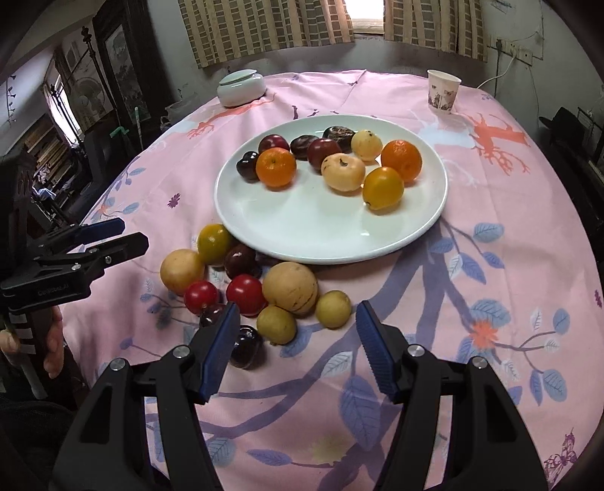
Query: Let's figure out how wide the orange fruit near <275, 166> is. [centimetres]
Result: about 4.5 centimetres
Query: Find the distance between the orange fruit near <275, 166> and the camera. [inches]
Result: about 9.3 inches
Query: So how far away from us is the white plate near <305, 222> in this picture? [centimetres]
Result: about 22.3 centimetres
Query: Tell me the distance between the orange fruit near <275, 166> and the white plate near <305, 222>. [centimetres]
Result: about 7.0 centimetres
